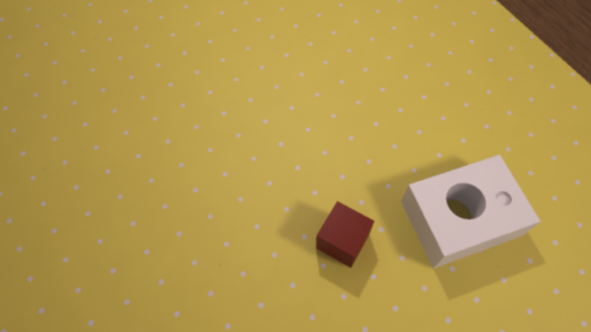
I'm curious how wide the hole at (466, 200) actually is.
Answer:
3.1 cm
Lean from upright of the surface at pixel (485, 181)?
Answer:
90°
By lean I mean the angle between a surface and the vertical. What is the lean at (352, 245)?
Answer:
89°
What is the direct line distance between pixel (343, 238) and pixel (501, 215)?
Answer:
12.2 cm
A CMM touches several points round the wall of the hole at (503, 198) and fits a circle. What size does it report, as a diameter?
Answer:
1.2 cm
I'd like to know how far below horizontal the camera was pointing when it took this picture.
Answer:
63°
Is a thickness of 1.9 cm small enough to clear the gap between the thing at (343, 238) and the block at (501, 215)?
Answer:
yes
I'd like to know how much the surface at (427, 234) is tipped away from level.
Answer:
89°
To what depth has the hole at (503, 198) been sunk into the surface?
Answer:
0.3 cm
